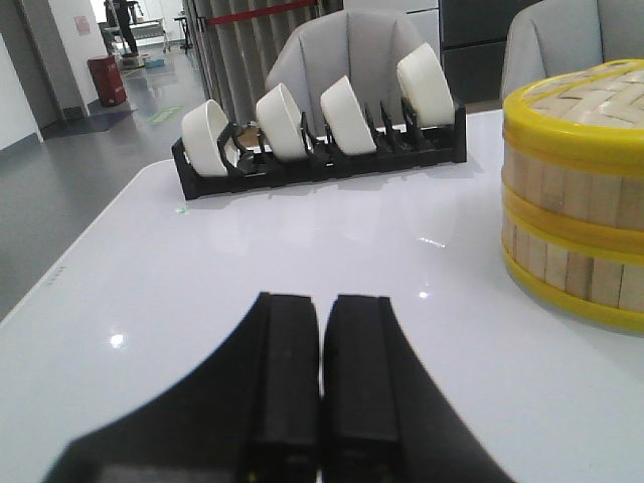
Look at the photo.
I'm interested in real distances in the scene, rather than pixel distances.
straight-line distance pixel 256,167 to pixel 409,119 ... 0.240 metres.
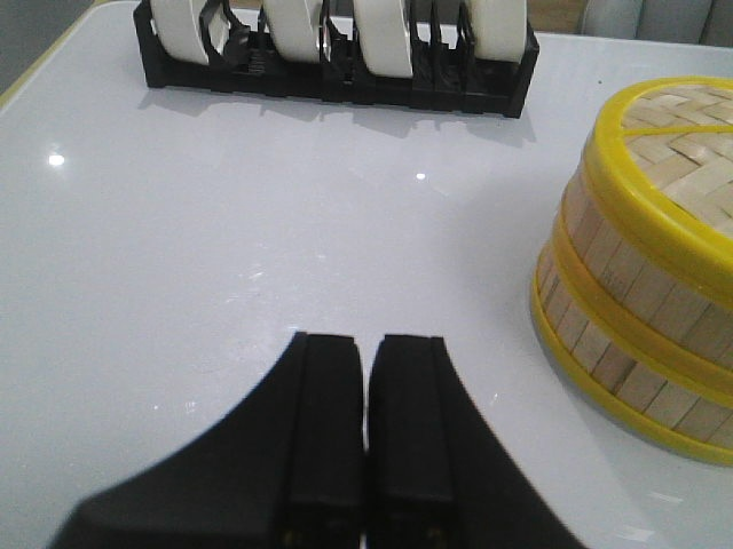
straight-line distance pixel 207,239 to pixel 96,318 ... 0.100 metres.
